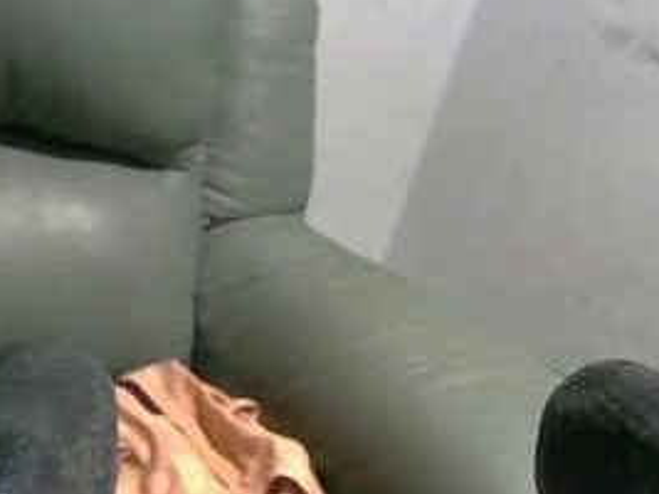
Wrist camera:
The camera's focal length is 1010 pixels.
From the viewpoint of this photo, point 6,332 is 37 inches away.
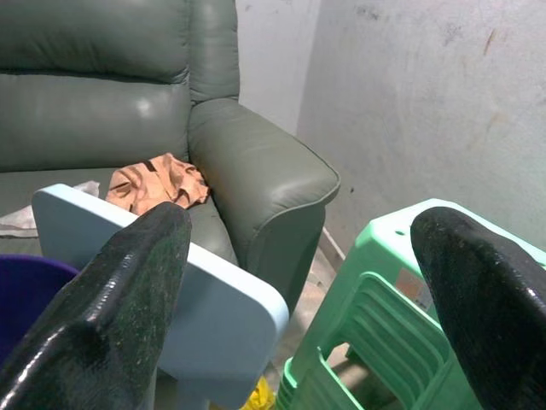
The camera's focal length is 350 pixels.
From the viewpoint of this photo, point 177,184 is 33 inches away.
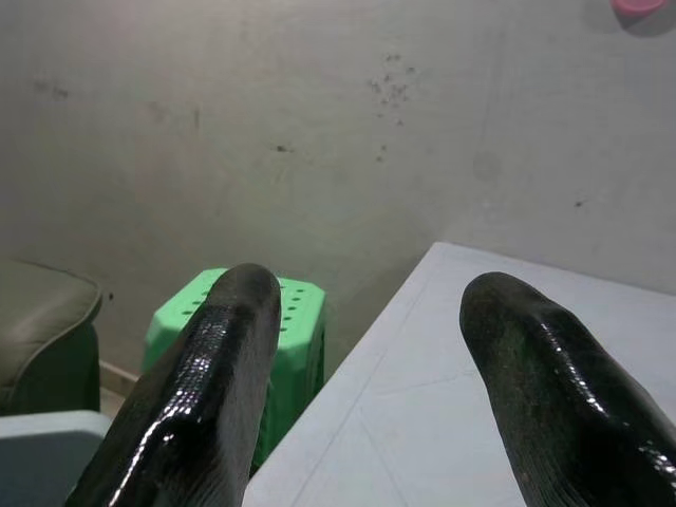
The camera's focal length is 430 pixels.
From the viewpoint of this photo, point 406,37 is 32 inches away.
